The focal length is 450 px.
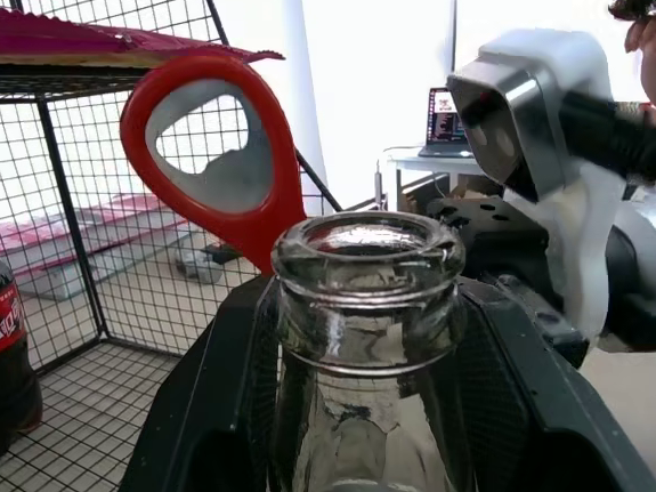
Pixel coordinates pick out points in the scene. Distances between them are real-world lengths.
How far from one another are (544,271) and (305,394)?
4.61 inches

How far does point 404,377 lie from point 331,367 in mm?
12

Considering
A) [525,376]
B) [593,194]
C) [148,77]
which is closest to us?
[525,376]

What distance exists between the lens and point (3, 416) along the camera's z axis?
273 millimetres

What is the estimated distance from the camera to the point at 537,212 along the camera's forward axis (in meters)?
0.154

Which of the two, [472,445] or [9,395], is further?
[9,395]

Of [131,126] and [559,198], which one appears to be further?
[559,198]

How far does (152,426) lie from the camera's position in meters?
0.061

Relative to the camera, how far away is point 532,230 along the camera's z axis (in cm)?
15.1

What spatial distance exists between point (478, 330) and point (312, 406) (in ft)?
0.099

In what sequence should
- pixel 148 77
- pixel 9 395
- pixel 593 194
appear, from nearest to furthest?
pixel 148 77, pixel 593 194, pixel 9 395

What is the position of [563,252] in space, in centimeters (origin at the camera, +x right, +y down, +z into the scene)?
(7.7, 0.2, 14.8)

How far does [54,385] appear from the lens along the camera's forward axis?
0.324 metres

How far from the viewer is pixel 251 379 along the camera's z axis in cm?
6.6

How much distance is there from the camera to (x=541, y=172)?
13.0 cm

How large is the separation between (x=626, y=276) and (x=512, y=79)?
9.2 centimetres

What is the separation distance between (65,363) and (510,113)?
373mm

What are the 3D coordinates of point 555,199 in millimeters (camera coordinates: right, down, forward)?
(72, -15, 142)

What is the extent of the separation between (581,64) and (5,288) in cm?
31.6

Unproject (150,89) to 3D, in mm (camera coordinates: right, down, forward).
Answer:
(-37, -33, 93)

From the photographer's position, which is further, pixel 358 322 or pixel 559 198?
pixel 559 198

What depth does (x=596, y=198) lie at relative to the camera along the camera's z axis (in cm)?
13.3

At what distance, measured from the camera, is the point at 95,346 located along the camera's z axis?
0.376m
